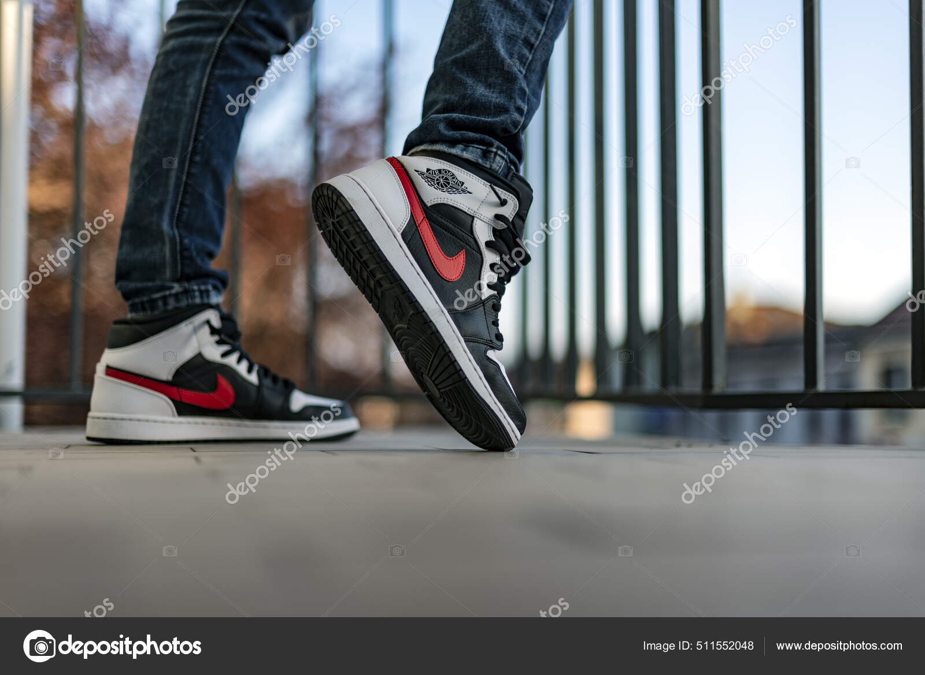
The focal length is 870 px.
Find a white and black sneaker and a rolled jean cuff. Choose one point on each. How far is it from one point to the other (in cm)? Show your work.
White and black sneaker: at (437, 275), depth ≈ 78.2 cm
Rolled jean cuff: at (476, 155), depth ≈ 80.7 cm
Offset across the image ≈ 11.9 cm
Depth offset = 80.7 − 78.2 = 2.5 cm
Distance = √(offset across the image² + depth offset²) = √(11.9² + 2.5²) = 12.2 cm
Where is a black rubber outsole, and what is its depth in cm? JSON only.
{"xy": [210, 440], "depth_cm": 94.9}
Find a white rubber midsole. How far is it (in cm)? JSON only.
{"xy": [209, 427], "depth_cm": 95.0}
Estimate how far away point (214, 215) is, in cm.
94.1
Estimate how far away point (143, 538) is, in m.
0.594
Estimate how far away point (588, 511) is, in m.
0.624
